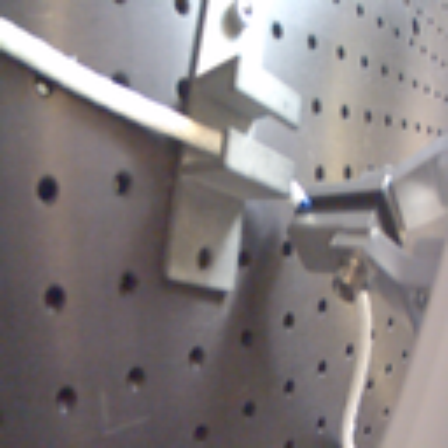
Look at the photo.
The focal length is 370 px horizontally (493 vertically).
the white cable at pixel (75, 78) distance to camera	9.9 cm
